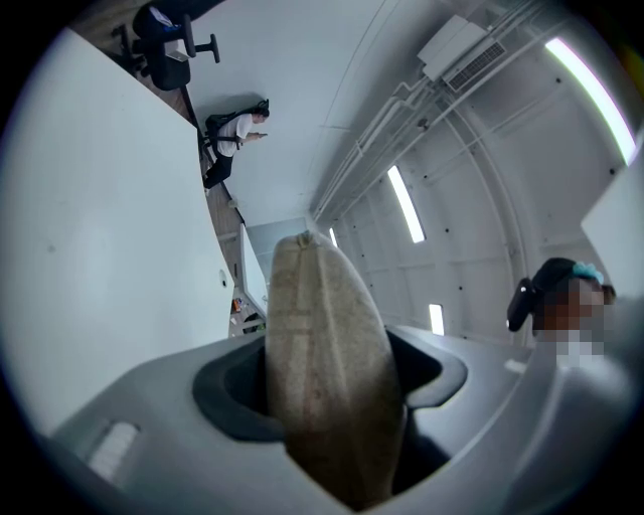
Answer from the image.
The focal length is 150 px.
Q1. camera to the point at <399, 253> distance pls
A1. About 331 cm

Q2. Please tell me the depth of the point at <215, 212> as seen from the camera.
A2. About 224 cm

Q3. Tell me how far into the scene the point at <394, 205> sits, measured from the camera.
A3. About 312 cm

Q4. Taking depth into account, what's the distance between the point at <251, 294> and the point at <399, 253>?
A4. About 327 cm

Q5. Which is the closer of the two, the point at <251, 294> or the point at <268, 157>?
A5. The point at <251, 294>

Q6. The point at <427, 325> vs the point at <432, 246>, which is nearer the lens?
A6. The point at <432, 246>

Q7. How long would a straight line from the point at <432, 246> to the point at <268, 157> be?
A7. About 349 cm

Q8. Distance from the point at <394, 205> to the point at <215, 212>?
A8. About 357 cm

